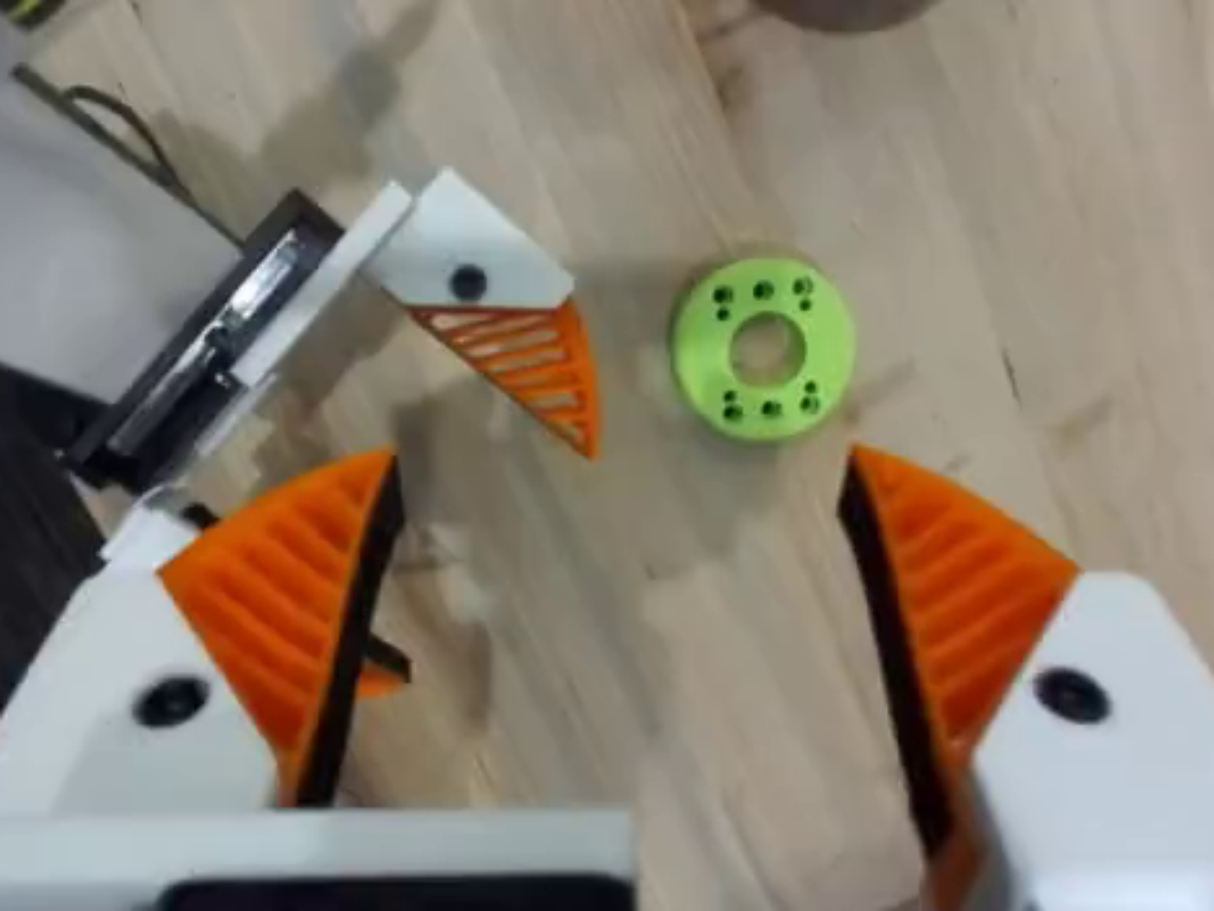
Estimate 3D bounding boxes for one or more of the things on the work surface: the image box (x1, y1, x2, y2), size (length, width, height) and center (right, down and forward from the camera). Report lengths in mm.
- green ring: [670, 259, 857, 443]; [83, 82, 20]; [73, -51, 455] mm

